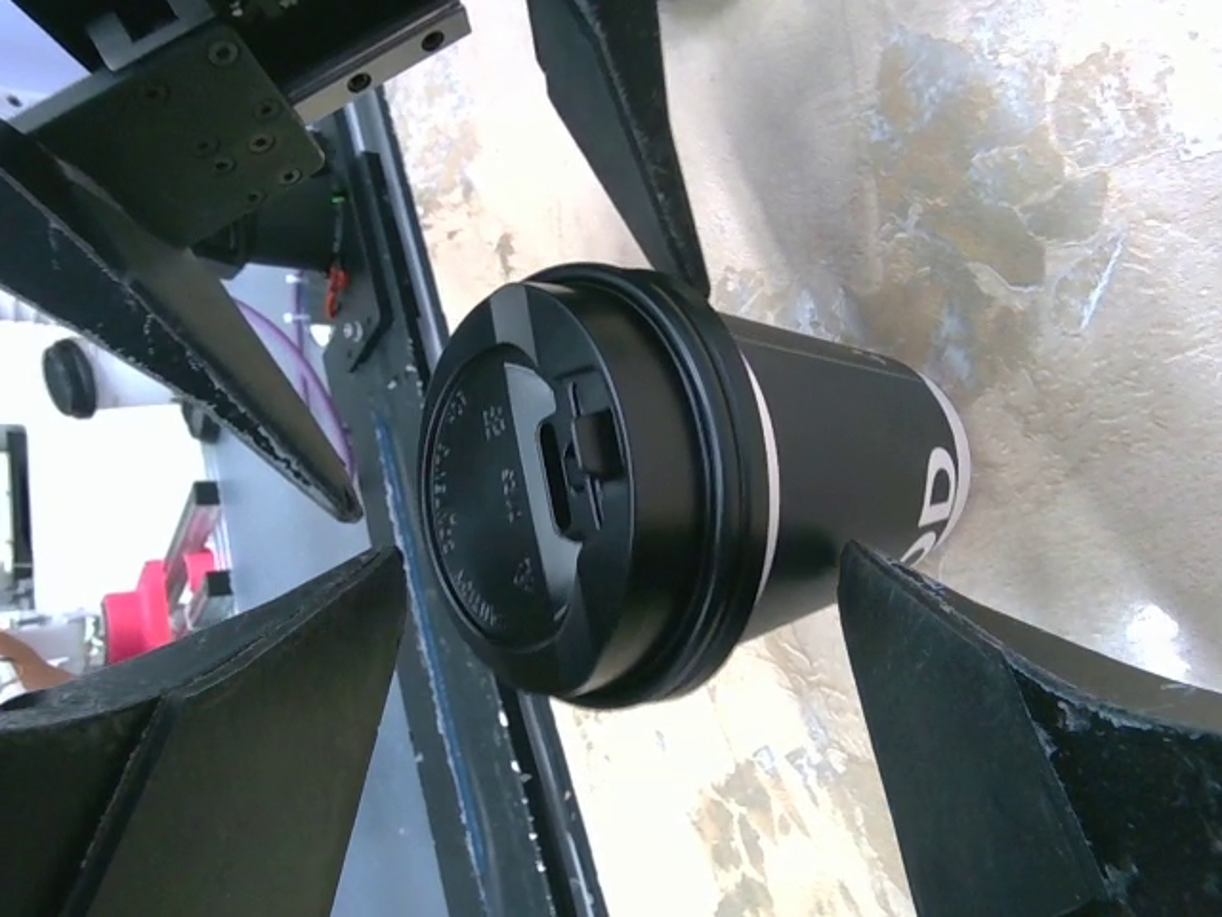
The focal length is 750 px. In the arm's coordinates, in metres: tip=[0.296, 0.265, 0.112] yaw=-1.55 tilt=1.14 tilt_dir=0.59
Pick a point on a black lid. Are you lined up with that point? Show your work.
Black lid: pixel (596, 526)
Going straight down, the gripper lands at: (619, 560)
Gap right in the image ~ 0.019 m (as if seen from straight overhead; perspective puts the point's pixel left of the landing spot)
Gap up in the image ~ 0.010 m
Image right, in the arm's axes = (cos(yaw), sin(yaw)) = (cos(-1.55), sin(-1.55)) = (0.021, -1.000)
Image up, in the arm's axes = (-sin(yaw), cos(yaw)) = (1.000, 0.021)
Move = gap right * image right + gap up * image up = 0.019 * (0.021, -1.000) + 0.010 * (1.000, 0.021) = (0.010, -0.019) m
New position = tip + move = (0.296, 0.265) + (0.010, -0.019) = (0.306, 0.246) m
Length of the move = sqrt(0.010**2 + (-0.019)**2) = 0.021 m
Lined up (within 0.02 m)? 0.021 >= 0.02, so no
